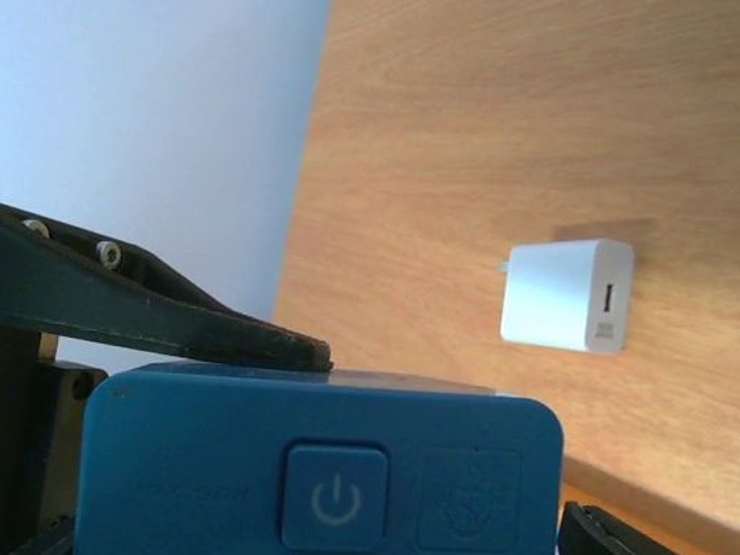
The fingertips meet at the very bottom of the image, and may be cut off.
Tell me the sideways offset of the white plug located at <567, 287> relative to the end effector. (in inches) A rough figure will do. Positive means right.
4
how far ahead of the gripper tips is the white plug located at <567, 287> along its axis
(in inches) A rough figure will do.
6
